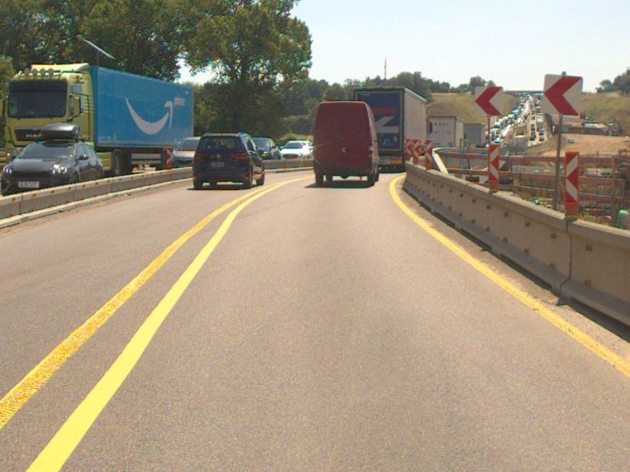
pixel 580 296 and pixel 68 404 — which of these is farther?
pixel 580 296

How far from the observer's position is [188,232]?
1944 cm

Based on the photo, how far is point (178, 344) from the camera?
8.93m

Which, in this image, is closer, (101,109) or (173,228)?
(173,228)

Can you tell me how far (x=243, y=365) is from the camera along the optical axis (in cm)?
827

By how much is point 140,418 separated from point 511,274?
326 inches

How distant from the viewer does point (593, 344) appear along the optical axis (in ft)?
31.7

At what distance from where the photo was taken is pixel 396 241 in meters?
18.1

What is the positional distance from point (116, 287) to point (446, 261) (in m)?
5.12

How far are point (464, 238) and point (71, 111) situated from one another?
2428 cm

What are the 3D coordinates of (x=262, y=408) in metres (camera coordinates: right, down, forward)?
(-0.33, 1.01, 7.09)

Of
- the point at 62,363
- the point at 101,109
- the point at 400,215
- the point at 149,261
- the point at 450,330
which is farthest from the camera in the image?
the point at 101,109

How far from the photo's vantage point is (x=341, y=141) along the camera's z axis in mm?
36009

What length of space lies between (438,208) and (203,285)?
11841mm

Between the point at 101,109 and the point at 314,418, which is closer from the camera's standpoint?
the point at 314,418

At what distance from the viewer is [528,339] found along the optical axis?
977cm

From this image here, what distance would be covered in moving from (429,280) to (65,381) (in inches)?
260

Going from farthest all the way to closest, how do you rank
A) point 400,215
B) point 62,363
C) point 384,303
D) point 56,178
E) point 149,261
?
point 56,178 > point 400,215 > point 149,261 > point 384,303 > point 62,363

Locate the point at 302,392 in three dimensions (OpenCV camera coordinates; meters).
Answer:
(-0.08, 0.97, 7.48)

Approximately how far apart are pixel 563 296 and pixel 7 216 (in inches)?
426

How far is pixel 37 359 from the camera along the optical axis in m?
8.28

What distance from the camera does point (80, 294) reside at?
1170cm

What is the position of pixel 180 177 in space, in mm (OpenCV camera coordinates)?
(-4524, -1861, 38102)
